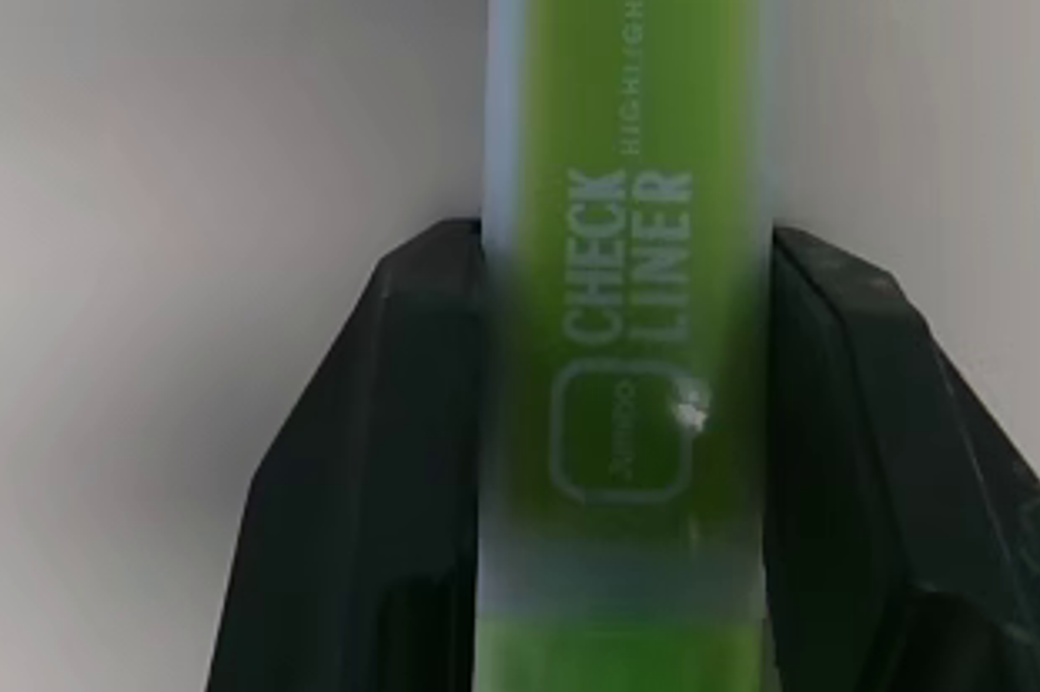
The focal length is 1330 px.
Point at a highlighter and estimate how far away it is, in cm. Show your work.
Location: (633, 152)
Opposite edges: (489, 254), (767, 254)
Apparent size = 767 − 489 = 278 px
True size ≈ 2.2 cm
Distance = focal length × true size / apparent size = 1330 × 2.2 / 278 = 10.5 cm
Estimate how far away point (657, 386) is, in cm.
10.2
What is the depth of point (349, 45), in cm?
12.1
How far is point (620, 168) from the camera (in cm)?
10.3
